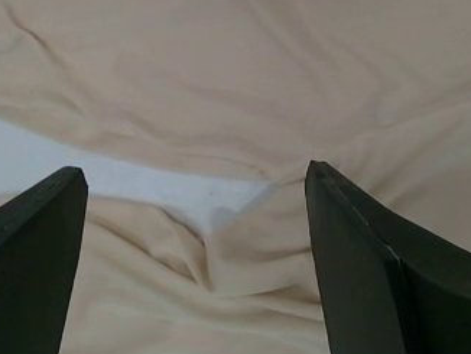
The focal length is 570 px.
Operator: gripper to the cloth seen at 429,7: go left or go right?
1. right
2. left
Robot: 1
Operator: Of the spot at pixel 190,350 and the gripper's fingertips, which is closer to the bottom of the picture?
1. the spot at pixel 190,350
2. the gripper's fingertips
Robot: 1
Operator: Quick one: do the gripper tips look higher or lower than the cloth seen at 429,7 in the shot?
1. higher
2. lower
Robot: 2
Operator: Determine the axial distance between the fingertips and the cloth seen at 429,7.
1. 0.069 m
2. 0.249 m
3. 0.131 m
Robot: 3
